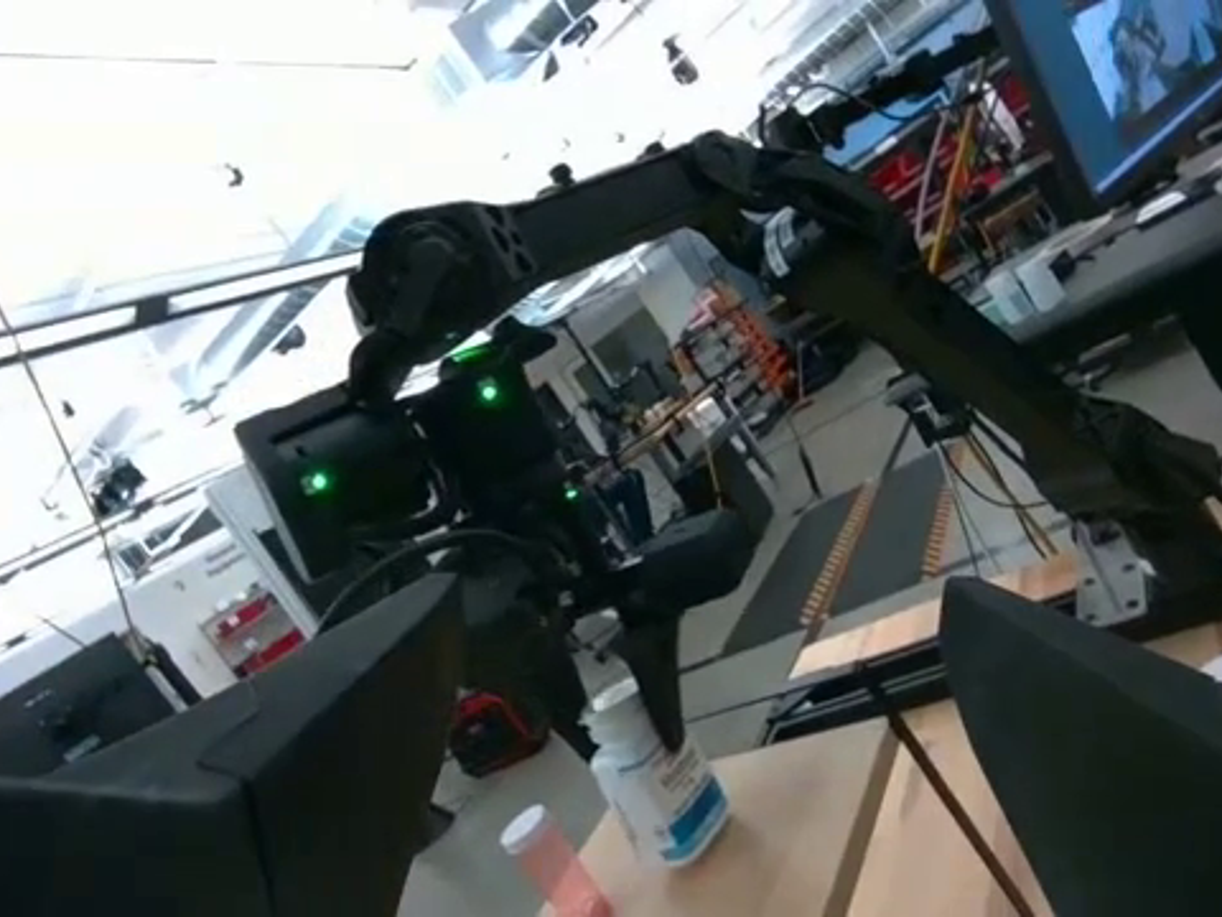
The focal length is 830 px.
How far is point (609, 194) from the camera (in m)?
0.421
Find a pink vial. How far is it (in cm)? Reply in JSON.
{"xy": [535, 841], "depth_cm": 40.1}
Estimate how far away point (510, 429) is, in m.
0.382
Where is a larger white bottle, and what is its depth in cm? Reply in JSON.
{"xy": [660, 788], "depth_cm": 39.5}
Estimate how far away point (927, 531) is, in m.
3.316
